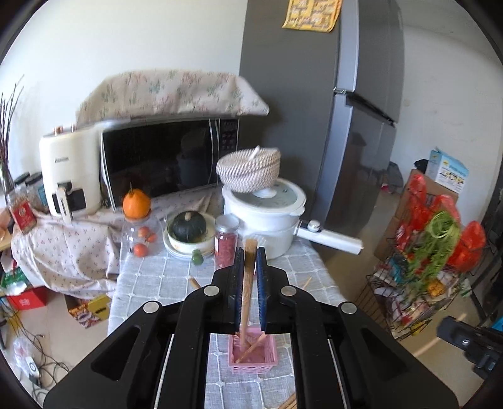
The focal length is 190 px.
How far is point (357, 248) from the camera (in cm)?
48.0
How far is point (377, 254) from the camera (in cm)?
102.4
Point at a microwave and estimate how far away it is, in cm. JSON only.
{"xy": [157, 156], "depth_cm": 51.4}
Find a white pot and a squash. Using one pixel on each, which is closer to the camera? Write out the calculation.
White pot: at (268, 215), depth ~ 45.9 cm
Squash: at (189, 225), depth ~ 51.0 cm
Comparison: 45.9 < 51.0
Closer: white pot
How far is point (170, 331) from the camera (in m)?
0.065
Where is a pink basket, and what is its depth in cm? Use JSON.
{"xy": [262, 358], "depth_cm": 25.4}
